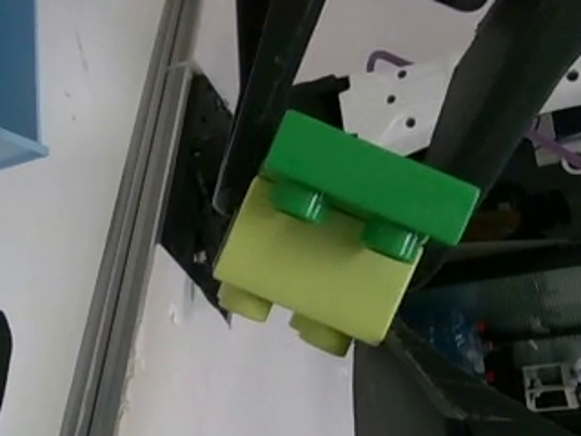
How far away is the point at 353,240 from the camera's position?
0.386 ft

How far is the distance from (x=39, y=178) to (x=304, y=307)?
34.5cm

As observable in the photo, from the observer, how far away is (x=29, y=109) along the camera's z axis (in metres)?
0.327

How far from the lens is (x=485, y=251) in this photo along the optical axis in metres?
4.263

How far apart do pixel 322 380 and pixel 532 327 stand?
3898 millimetres

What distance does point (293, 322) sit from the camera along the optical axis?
0.410 feet

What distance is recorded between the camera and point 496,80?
0.128m

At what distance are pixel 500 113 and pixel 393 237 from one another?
3.2 cm

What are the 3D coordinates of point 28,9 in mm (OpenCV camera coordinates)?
(-129, -103, 340)

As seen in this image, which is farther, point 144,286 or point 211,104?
point 211,104

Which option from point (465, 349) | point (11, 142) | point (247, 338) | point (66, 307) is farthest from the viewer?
point (465, 349)

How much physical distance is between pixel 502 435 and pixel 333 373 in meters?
0.768

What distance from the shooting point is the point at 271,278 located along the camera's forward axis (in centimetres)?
11.8

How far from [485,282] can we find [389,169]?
14.308 ft

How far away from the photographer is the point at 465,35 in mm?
855

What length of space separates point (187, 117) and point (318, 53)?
317mm

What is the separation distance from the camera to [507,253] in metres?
4.258

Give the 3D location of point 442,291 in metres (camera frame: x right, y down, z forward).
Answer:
(0.870, 0.434, 4.323)

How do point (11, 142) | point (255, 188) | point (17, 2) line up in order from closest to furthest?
point (255, 188), point (11, 142), point (17, 2)

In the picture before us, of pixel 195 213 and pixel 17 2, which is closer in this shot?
pixel 17 2

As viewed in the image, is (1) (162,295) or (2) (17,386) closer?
(2) (17,386)

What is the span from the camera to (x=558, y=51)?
0.414 ft

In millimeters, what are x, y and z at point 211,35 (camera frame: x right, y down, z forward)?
(-77, -175, 692)
